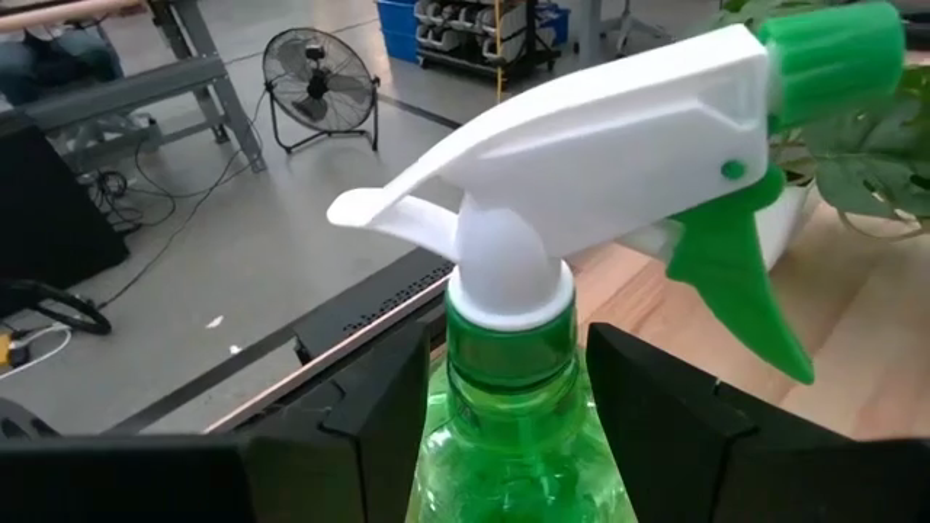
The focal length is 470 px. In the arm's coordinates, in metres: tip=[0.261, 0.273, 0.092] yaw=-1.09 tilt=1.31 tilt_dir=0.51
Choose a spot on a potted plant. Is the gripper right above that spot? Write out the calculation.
Potted plant: pixel (858, 153)
Spot straight below the gripper: (512, 348)
Offset right in the image: about 0.131 m
Offset up in the image: about 0.084 m
Image right, in the arm's axes = (cos(yaw), sin(yaw)) = (cos(-1.09), sin(-1.09)) = (0.462, -0.887)
Image up, in the arm's axes = (-sin(yaw), cos(yaw)) = (0.887, 0.462)
Move = offset right * image right + offset up * image up = 0.131 * (0.462, -0.887) + 0.084 * (0.887, 0.462) = (0.135, -0.077) m
Goal = tip + move = (0.261, 0.273) + (0.135, -0.077) = (0.396, 0.196) m
Length of the move = sqrt(0.135^2 + (-0.077)^2) = 0.155 m
Lined up (within 0.02 m)? 0.155 >= 0.02, so no
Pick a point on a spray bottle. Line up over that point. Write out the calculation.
Spray bottle: pixel (618, 154)
Spot straight below the gripper: (512, 348)
Offset right in the image: about 0.021 m
Offset up in the image: about -0.002 m
Image right, in the arm's axes = (cos(yaw), sin(yaw)) = (cos(-1.09), sin(-1.09)) = (0.462, -0.887)
Image up, in the arm's axes = (-sin(yaw), cos(yaw)) = (0.887, 0.462)
Move = offset right * image right + offset up * image up = 0.021 * (0.462, -0.887) + (-0.002) * (0.887, 0.462) = (0.008, -0.020) m
Goal = tip + move = (0.261, 0.273) + (0.008, -0.020) = (0.269, 0.253) m
Length of the move = sqrt(0.008^2 + (-0.020)^2) = 0.022 m
Already lined up (within 0.02 m)? 0.022 >= 0.02, so no
